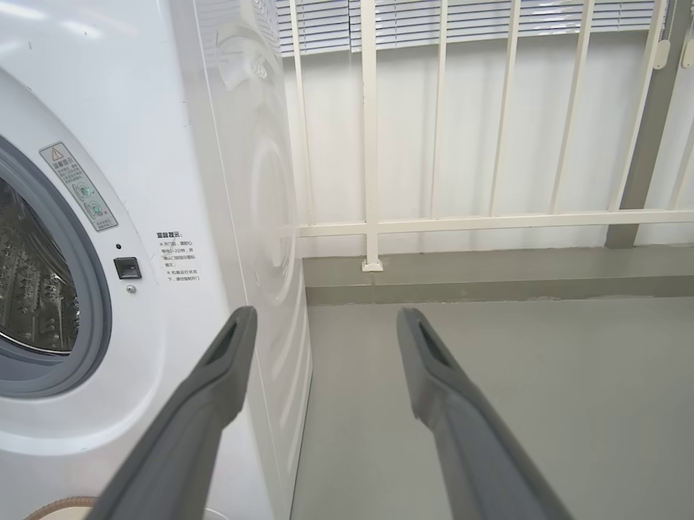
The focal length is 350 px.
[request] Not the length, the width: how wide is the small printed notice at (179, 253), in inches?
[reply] Just about 1.2 inches.
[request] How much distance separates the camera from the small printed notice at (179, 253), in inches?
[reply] Around 12.0 inches.
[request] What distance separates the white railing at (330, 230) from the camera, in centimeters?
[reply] Around 109.9 centimeters.
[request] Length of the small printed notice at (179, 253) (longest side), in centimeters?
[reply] It measures roughly 4.6 centimeters.
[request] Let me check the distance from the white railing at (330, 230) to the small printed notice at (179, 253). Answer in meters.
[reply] My estimate is 0.818 meters.
